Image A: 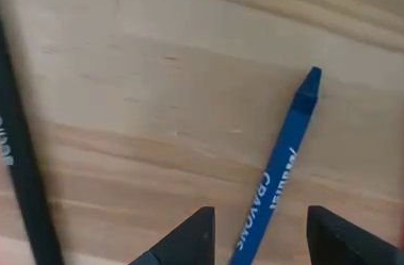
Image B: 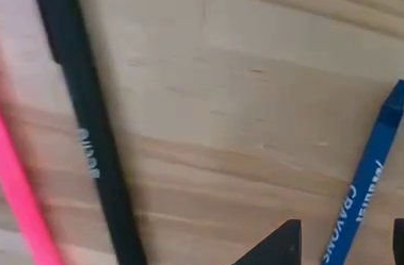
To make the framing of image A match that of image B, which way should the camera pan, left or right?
Left.
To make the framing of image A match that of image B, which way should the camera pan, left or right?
Left.
